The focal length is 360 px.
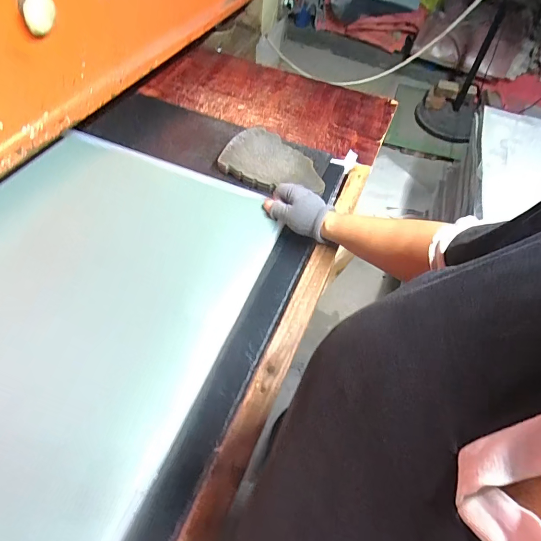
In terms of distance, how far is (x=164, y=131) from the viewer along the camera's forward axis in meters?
0.692

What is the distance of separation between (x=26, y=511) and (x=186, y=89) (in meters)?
0.780

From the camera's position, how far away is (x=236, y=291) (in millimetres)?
594

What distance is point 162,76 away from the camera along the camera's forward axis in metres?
0.813

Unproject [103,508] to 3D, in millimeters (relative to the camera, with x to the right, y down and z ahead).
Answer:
(-194, 275, 422)

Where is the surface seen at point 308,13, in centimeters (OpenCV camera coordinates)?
(22.7, -155.3, 219.7)

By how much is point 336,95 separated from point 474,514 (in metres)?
0.825

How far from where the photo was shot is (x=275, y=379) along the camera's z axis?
433 mm

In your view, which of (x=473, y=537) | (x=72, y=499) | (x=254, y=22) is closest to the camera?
(x=473, y=537)

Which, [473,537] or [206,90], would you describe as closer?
[473,537]

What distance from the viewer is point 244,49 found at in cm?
105.3

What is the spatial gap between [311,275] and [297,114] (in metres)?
0.425

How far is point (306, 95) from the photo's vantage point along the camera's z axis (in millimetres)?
809

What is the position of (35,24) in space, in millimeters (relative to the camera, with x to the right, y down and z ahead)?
(-306, -321, 475)

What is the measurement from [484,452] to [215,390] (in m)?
0.339

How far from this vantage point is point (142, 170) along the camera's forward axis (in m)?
0.614

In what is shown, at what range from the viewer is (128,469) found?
0.462 meters

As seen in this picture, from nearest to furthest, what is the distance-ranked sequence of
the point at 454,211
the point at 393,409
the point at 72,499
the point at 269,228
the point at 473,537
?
the point at 473,537
the point at 393,409
the point at 72,499
the point at 269,228
the point at 454,211

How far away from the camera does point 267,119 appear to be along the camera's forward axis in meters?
0.767

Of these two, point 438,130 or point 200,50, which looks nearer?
point 200,50

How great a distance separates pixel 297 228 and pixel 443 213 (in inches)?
45.47

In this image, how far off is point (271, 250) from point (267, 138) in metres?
0.233

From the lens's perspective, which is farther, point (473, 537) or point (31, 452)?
point (31, 452)
